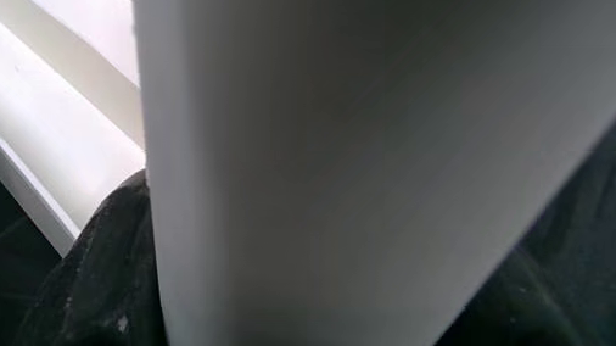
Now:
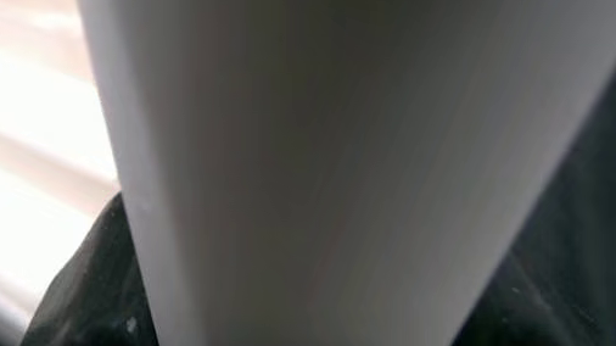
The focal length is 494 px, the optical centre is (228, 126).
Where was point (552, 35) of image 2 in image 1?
out of view
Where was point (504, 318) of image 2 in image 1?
on the gripper
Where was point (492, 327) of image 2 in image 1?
on the gripper
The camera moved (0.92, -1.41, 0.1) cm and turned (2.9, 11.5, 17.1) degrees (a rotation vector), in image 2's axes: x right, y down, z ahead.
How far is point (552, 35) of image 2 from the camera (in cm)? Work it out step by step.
Match in image 1: out of view, so can't triangulate
Depth ~ 4.8 cm
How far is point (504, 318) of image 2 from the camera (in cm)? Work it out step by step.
Match in image 1: it moves with the camera, so can't triangulate
Depth ~ 5.8 cm
